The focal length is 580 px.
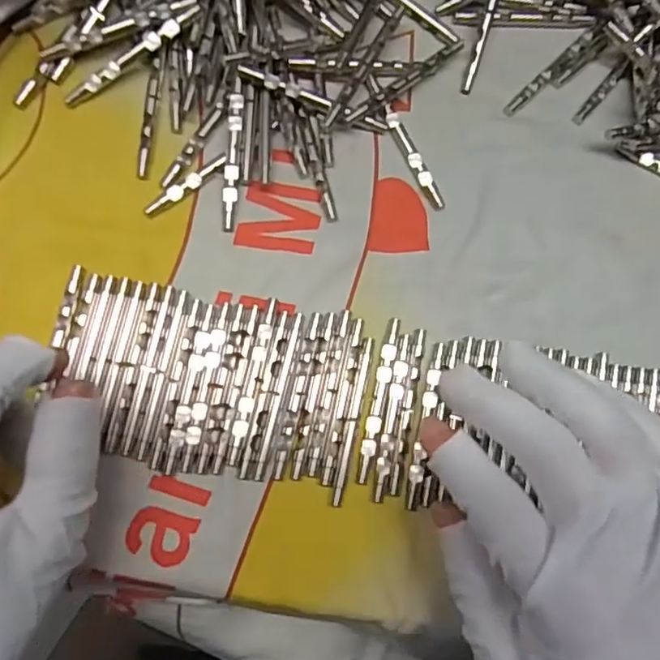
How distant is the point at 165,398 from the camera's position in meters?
0.232

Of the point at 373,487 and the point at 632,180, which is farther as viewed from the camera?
the point at 632,180

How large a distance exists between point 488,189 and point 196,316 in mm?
138

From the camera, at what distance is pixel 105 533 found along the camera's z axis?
0.225 meters

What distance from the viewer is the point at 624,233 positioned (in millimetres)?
266

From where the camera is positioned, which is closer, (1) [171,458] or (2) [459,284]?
(1) [171,458]

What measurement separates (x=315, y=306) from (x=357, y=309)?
0.018 m

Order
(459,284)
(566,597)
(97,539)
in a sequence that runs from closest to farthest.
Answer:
(566,597)
(97,539)
(459,284)

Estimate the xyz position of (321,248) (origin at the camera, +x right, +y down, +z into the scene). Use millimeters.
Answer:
(-4, -35, 251)

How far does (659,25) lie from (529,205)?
0.345 feet

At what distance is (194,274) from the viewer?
9.59 inches

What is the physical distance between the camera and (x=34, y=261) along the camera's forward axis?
0.237 m

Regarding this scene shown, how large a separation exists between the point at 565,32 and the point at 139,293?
0.229 metres

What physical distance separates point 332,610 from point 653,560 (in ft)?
0.384

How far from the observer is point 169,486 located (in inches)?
9.03

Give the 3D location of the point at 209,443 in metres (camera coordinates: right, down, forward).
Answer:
(-0.048, 0.045, 0.231)

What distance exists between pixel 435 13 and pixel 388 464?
207mm

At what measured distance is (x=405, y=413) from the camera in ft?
0.788

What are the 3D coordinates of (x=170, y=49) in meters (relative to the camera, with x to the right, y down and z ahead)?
(-0.069, -0.121, 0.251)

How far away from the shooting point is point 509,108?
26.8 cm

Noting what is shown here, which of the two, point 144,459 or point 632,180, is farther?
point 632,180

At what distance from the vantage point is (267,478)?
232 mm

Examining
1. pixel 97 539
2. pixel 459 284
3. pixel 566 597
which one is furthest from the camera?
pixel 459 284
